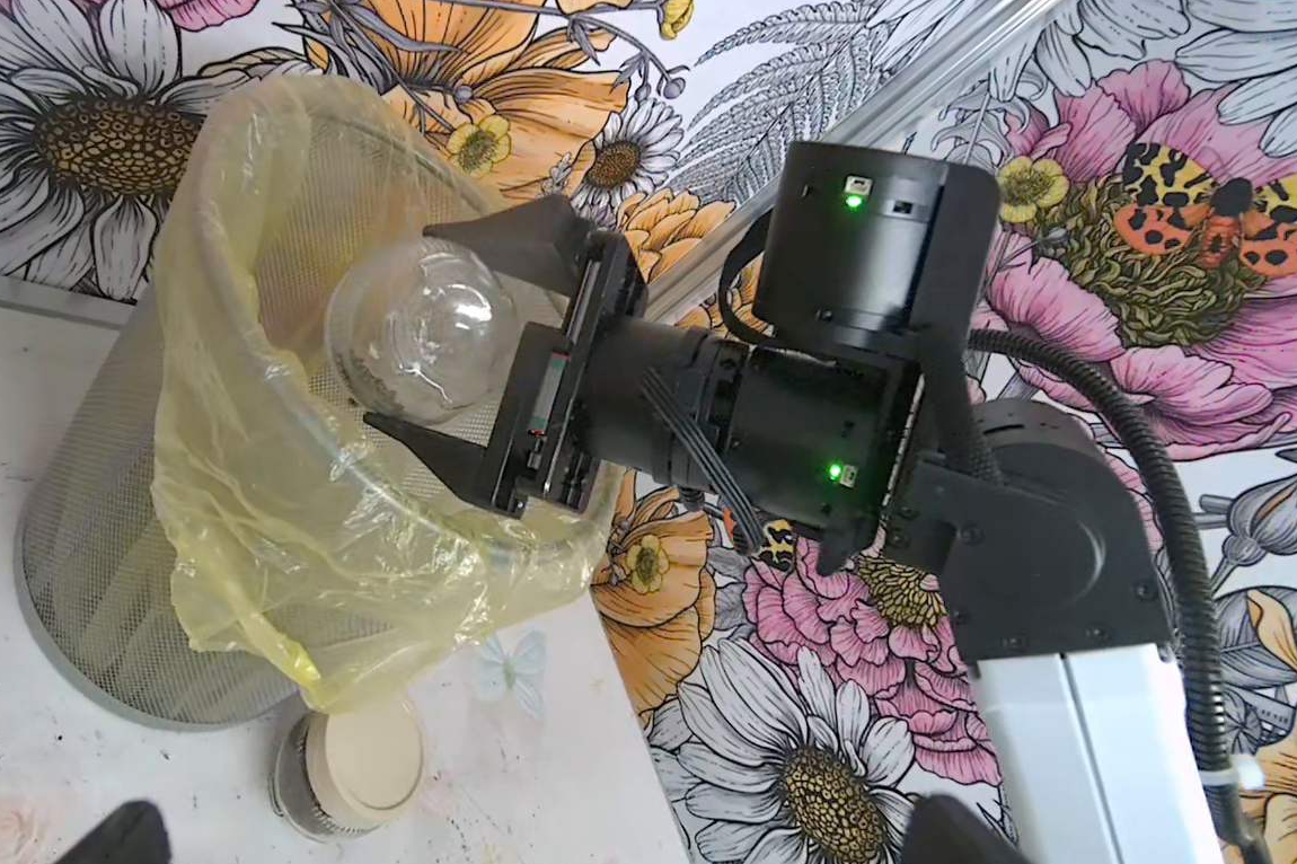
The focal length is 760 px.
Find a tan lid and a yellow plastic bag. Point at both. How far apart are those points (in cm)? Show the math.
Tan lid: at (363, 746), depth ≈ 45.5 cm
Yellow plastic bag: at (349, 572), depth ≈ 27.7 cm
Offset across the image ≈ 13.7 cm
Depth offset = 45.5 - 27.7 = 17.8 cm
Straight-line distance = sqrt(offset across the image^2 + depth offset^2) = sqrt(13.7^2 + 17.8^2) = 22.5 cm
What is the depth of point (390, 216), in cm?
46.4
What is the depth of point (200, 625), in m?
0.309
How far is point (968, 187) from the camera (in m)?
0.245
